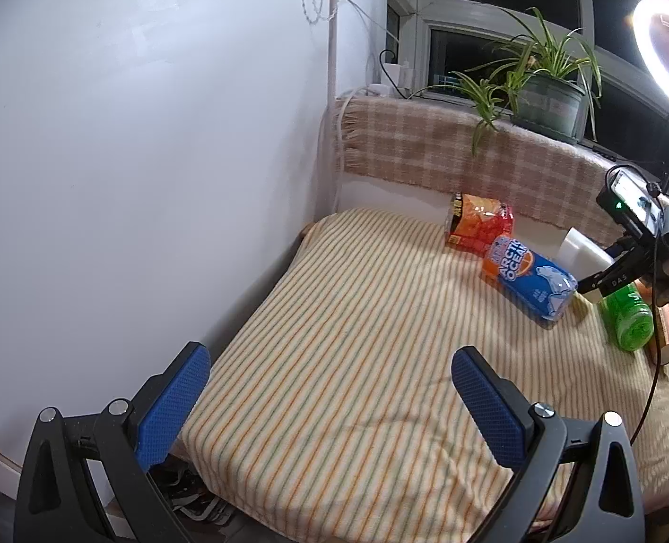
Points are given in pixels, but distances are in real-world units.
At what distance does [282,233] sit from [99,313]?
0.302 meters

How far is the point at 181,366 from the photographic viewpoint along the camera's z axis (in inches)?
3.41

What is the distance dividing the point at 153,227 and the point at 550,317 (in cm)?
44.1

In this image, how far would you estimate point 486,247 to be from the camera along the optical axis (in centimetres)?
39.2

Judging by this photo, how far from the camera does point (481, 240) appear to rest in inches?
15.35

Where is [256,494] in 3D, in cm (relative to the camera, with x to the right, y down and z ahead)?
(-5.9, 17.2, 17.0)

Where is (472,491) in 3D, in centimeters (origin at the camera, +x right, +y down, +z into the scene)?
(10.6, 16.8, 15.6)

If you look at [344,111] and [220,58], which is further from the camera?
[344,111]

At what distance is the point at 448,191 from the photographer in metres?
0.448

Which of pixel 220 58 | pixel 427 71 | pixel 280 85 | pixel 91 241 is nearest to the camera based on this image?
pixel 91 241

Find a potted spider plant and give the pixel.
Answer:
(540, 89)

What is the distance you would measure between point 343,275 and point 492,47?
1176mm

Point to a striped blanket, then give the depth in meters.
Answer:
(351, 343), 0.283 meters

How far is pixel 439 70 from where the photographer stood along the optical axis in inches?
36.73

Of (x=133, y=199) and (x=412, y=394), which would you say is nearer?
(x=133, y=199)

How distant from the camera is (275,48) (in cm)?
28.3

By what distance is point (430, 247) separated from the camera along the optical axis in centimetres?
43.0

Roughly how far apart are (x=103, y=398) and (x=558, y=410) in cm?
45.0

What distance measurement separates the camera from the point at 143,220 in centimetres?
21.5

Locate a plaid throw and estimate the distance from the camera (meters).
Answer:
(465,155), 0.401 meters
